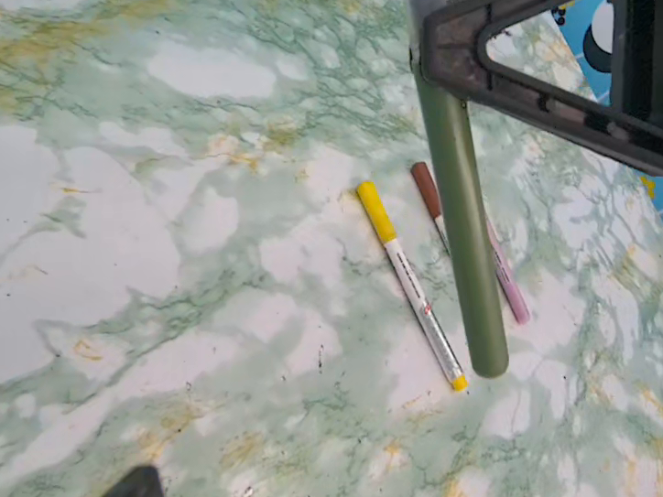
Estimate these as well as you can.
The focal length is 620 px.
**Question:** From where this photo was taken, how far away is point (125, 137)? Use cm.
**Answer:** 34.3 cm.

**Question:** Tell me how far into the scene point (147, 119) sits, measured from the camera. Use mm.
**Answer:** Estimated at 355 mm.

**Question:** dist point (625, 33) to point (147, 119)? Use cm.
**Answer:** approx 27.3 cm

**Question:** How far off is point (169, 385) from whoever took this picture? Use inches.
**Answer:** It's roughly 12.2 in from the lens.

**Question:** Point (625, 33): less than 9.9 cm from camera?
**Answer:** no

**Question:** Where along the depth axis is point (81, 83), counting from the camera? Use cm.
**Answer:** The depth is 34.1 cm.

